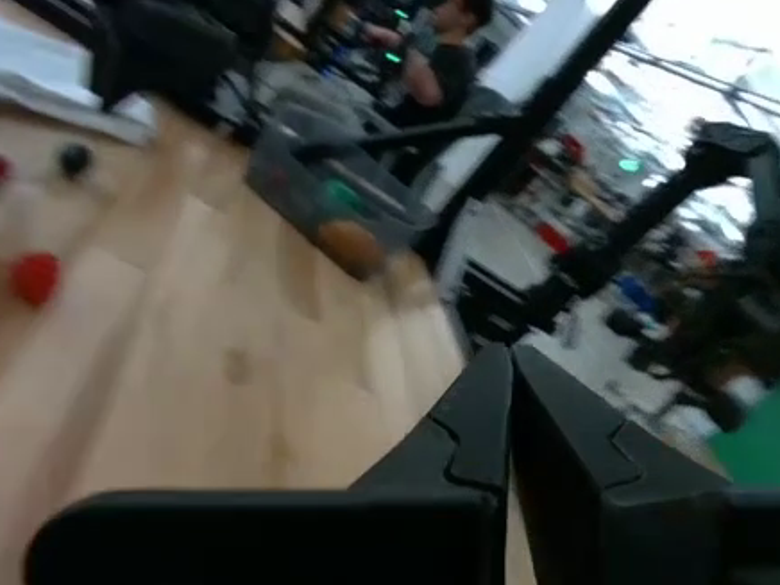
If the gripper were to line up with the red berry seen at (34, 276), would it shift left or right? Left.
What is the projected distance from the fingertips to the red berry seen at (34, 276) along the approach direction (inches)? Around 7.2 in.
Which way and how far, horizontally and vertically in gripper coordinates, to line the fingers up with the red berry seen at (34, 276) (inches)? 9.2 in to the left, 1.9 in down.
